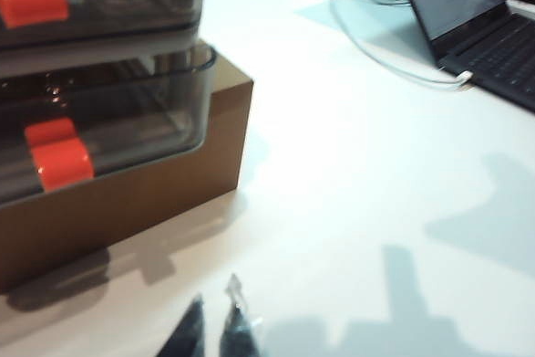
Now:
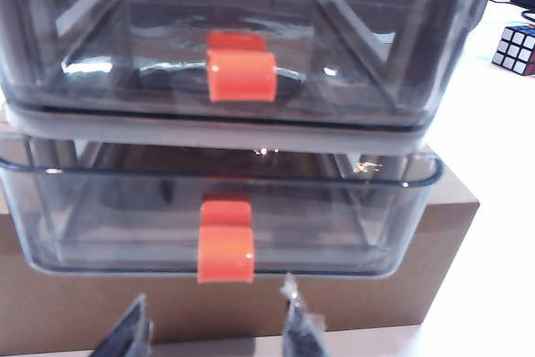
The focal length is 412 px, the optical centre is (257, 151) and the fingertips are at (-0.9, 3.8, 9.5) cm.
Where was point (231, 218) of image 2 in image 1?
[57, 133]
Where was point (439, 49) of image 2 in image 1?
out of view
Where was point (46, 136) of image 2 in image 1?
out of view
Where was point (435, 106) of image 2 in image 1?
[199, 6]
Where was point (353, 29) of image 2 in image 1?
out of view
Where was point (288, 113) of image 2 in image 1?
[79, 31]
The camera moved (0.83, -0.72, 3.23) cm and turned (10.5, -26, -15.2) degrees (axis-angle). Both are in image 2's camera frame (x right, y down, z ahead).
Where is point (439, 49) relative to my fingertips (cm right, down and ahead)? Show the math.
In image 1: out of view, so can't triangulate
Depth ≈ 11.3 cm
Right of the camera = (x - centre x) · depth / focal length = (439 - 257) · 11.3 / 412 = 5.0 cm
Down from the camera = (y - centre y) · depth / focal length = (49 - 151) · 11.3 / 412 = -2.8 cm
From the fingertips = (right, down, depth) - fingertips = (5.0, -2.8, 11.3) - (-0.9, 3.8, 9.5) = (5.9, -6.6, 1.8) cm
Between the fingers? no
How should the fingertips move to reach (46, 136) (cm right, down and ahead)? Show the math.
In image 1: out of view, so can't triangulate
Depth ≈ 11.2 cm
Right of the camera = (x - centre x) · depth / focal length = (46 - 257) · 11.2 / 412 = -5.7 cm
Down from the camera = (y - centre y) · depth / focal length = (136 - 151) · 11.2 / 412 = -0.4 cm
From the fingertips = (right, down, depth) - fingertips = (-5.7, -0.4, 11.2) - (-0.9, 3.8, 9.5) = (-4.8, -4.2, 1.7) cm
Between the fingers? no
